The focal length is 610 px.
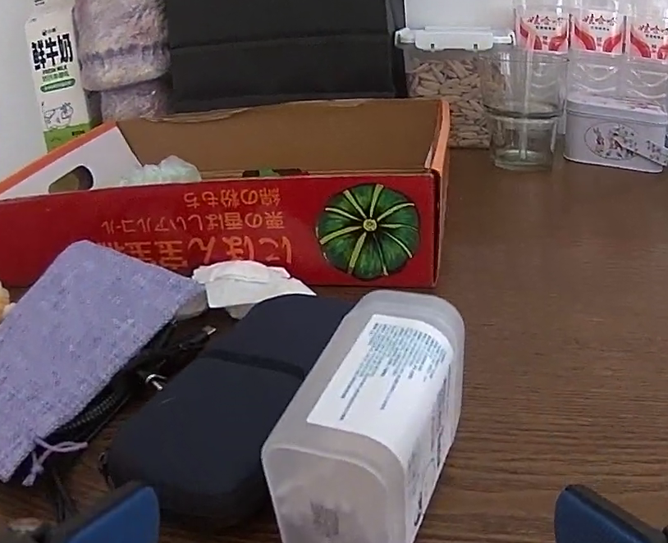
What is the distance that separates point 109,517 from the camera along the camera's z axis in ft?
0.330

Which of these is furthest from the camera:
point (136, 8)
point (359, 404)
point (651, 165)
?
point (136, 8)

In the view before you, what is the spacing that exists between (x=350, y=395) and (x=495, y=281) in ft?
0.698

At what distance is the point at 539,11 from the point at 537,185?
8.84 inches

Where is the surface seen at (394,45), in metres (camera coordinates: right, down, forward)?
(0.060, -0.234, 0.597)

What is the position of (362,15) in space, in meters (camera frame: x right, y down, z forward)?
(0.026, -0.263, 0.585)

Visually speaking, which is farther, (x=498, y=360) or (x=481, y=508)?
(x=498, y=360)

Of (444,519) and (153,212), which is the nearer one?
(444,519)

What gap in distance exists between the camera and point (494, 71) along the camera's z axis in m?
0.564

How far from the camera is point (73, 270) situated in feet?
1.050

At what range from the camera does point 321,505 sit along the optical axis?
6.61 inches

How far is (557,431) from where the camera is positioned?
0.240m

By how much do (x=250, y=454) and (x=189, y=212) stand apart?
0.190 metres

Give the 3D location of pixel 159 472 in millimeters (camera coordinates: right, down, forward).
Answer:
(-62, 70, 201)

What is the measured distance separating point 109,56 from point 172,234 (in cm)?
41.0

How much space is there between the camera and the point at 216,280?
335 mm

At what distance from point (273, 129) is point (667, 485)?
0.458 m

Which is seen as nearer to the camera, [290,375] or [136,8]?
[290,375]

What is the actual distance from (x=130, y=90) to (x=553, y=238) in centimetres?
52.6

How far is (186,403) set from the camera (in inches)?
9.16

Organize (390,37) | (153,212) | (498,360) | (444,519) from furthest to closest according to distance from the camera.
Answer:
(390,37), (153,212), (498,360), (444,519)

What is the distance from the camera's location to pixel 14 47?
2.693 feet

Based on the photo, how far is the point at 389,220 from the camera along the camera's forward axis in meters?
0.339
